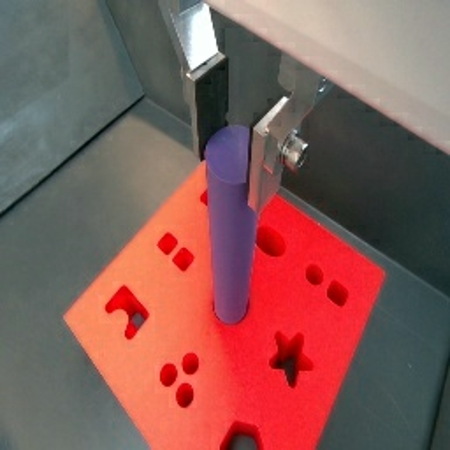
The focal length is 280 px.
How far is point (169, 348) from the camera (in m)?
0.25
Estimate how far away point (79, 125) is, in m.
0.46
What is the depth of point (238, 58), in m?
0.37
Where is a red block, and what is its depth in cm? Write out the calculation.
Position in the image: (187, 378)
Edge pixels: (120, 255), (331, 403)
Apparent size = √((331 - 120)² + (403 - 255)²) = 258 px
Real size ≈ 22.8 cm
Depth = focal length · real size / apparent size = 280 · 22.8 / 258 = 24.7 cm
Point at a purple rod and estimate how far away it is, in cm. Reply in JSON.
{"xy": [232, 220], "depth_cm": 15.8}
